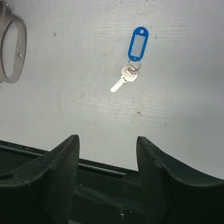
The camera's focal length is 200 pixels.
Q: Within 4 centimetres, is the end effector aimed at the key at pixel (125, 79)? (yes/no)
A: no
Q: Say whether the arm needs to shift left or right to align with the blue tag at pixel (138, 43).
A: right
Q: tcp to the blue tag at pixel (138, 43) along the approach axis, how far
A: ~18.5 centimetres
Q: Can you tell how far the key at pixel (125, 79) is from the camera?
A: ~31.5 centimetres
